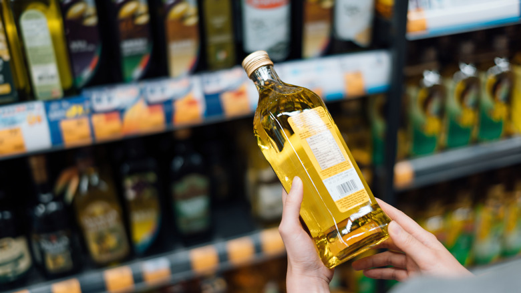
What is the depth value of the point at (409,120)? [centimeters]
About 123.0 cm.
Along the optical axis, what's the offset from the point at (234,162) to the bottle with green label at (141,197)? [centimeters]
About -21.1 cm.
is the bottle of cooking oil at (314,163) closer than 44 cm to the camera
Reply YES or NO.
NO.
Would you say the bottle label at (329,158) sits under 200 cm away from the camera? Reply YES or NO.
YES.
